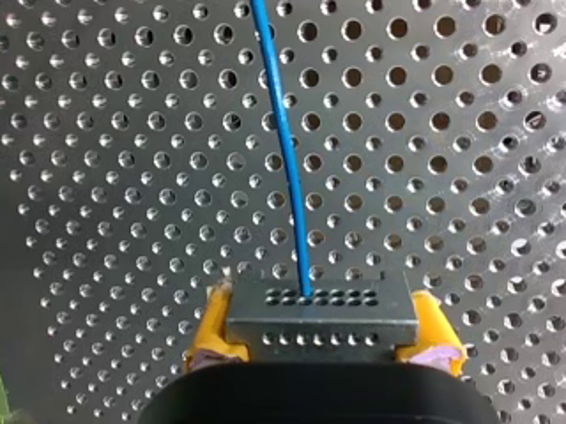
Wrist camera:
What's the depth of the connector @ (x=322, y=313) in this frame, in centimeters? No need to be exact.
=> 11 centimeters.
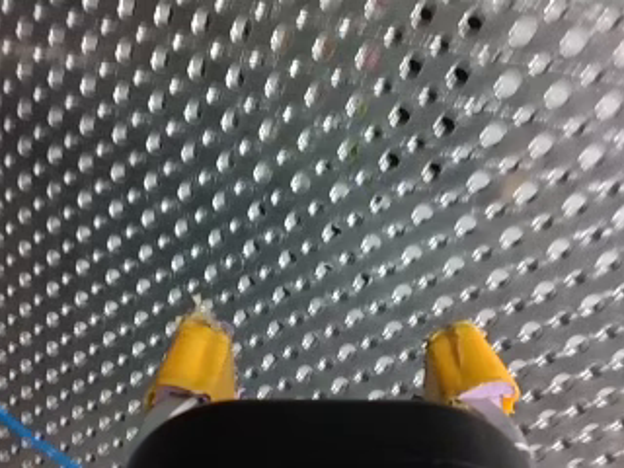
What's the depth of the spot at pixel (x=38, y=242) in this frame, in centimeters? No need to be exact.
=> 34 centimeters.
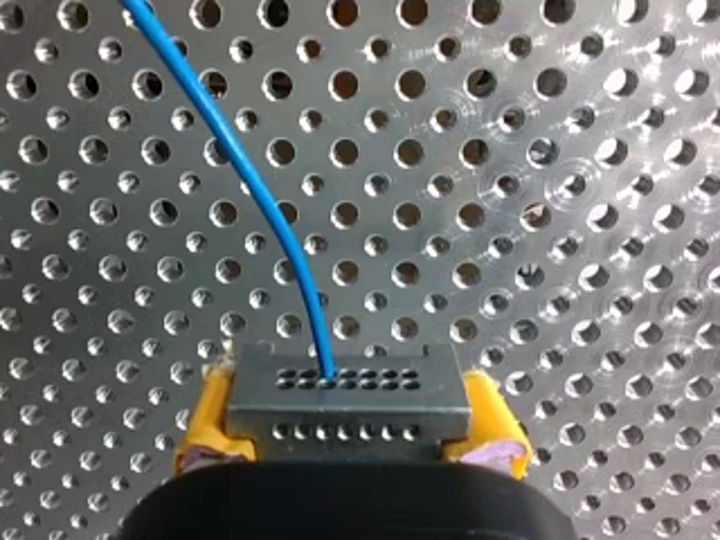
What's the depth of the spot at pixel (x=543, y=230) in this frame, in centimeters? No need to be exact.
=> 22 centimeters.
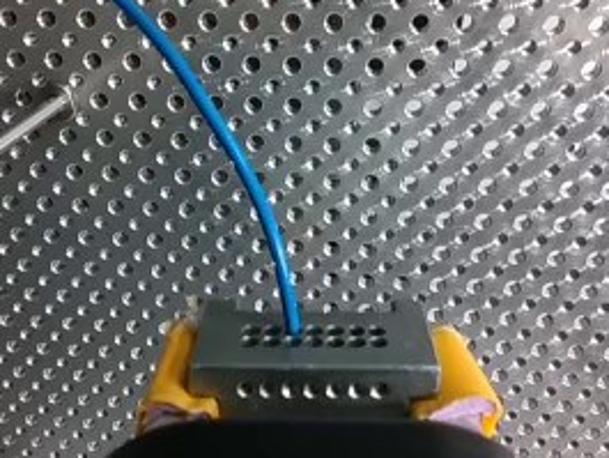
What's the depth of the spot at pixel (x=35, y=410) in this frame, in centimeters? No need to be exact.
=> 46 centimeters.
